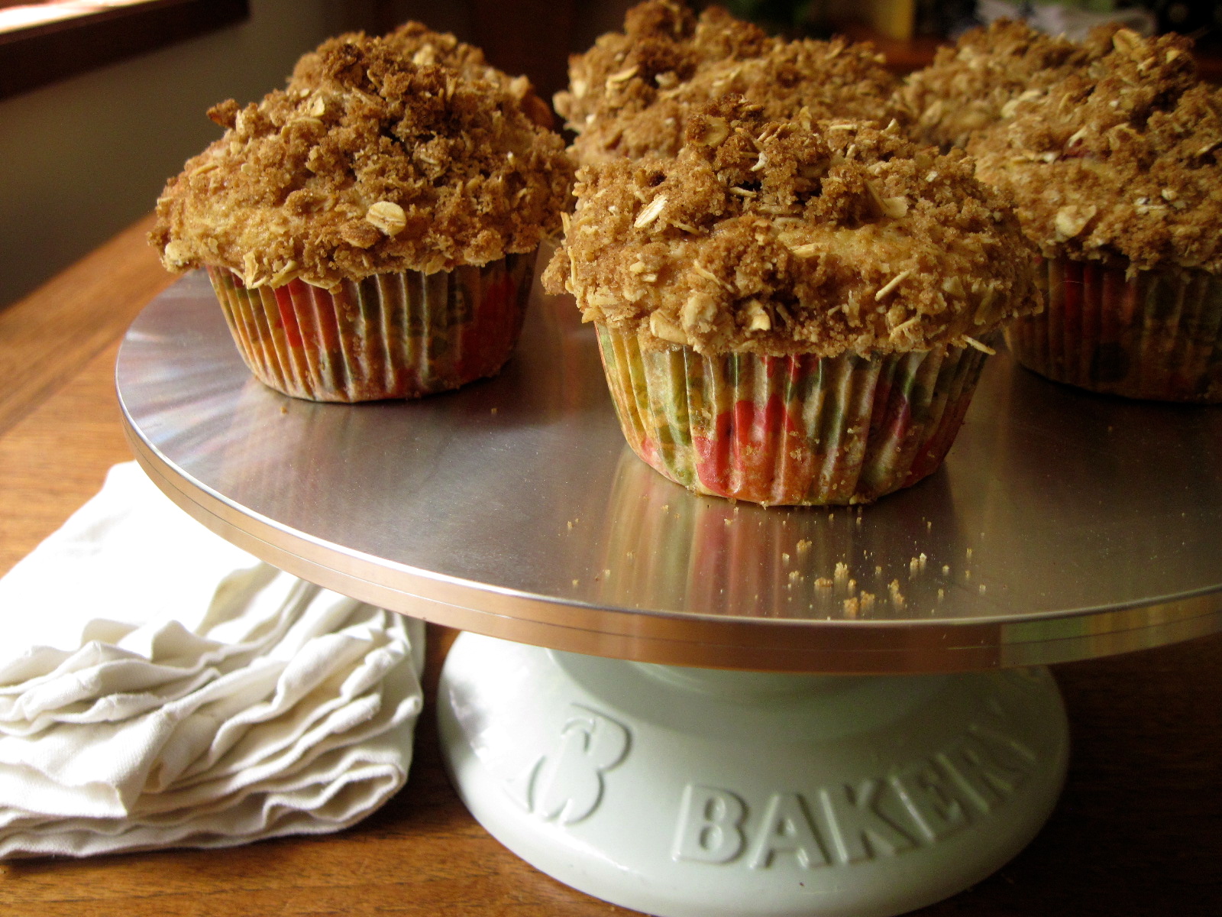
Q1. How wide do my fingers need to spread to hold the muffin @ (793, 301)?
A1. About 8.3 cm

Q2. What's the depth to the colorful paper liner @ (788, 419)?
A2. About 28.2 cm

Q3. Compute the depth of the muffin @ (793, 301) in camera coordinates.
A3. About 26.8 cm

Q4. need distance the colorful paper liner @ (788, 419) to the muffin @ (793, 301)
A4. About 2.3 cm

